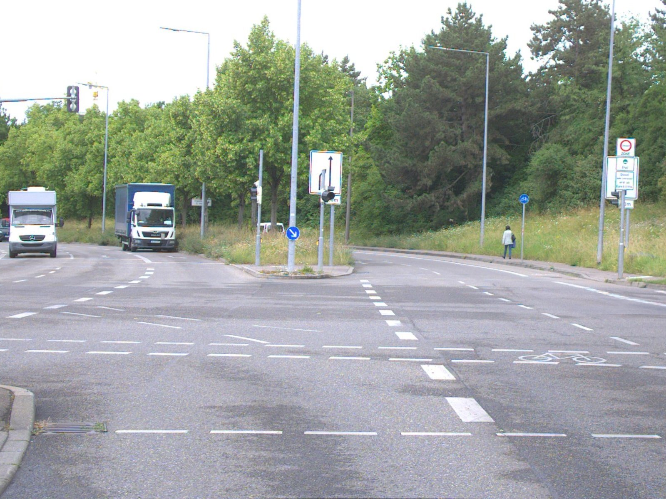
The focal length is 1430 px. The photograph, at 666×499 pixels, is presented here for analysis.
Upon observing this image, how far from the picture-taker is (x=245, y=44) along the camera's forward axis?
62608 mm

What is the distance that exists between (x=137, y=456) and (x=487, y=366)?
700 cm

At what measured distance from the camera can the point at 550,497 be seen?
8068mm

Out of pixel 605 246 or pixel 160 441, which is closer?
pixel 160 441

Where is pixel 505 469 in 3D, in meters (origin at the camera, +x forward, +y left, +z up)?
(8.90, -1.08, -1.36)

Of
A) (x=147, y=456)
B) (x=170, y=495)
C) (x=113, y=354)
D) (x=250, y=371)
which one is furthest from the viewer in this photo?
(x=113, y=354)

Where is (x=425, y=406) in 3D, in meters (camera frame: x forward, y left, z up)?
(12.11, -0.79, -1.32)

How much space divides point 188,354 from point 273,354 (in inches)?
38.6

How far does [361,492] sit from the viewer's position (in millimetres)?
8162

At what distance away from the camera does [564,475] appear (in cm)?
881

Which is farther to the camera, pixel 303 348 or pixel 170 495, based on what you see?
pixel 303 348

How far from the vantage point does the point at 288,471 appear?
8868 millimetres

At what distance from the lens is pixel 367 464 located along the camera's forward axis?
902cm

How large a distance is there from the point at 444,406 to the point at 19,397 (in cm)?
347

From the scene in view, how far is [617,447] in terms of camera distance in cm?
986

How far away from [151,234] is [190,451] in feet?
224

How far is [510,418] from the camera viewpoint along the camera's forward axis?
11297 mm

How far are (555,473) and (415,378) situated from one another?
539cm

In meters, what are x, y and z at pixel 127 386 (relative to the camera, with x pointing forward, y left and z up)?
(13.12, 1.88, -1.25)

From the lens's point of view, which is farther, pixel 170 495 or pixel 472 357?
pixel 472 357

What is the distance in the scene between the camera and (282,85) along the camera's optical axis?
6241cm

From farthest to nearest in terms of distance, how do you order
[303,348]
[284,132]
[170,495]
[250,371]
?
[284,132]
[303,348]
[250,371]
[170,495]

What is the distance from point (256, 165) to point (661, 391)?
161 feet
